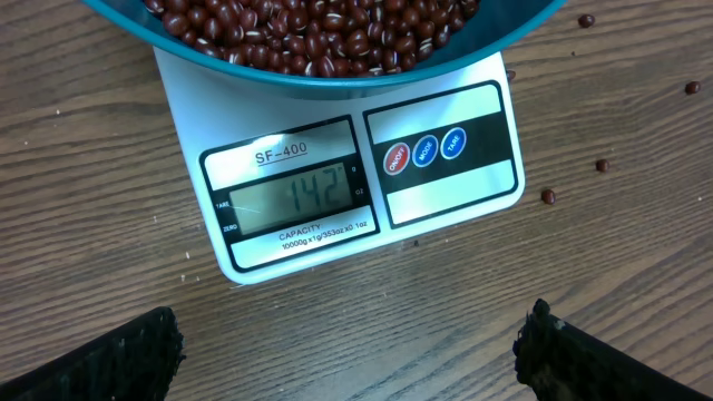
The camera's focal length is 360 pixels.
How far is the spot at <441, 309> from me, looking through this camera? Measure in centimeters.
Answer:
About 18.9 cm from the camera.
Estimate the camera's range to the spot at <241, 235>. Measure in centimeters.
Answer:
The spot at <241, 235> sits about 16.0 cm away.
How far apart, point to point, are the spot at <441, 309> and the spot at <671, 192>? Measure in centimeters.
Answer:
Roughly 15.3 cm.
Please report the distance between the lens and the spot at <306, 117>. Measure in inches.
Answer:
It's 6.3 in away.
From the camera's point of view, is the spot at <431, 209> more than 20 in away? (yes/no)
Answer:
No
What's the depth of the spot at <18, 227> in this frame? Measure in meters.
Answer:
The depth is 0.162 m.
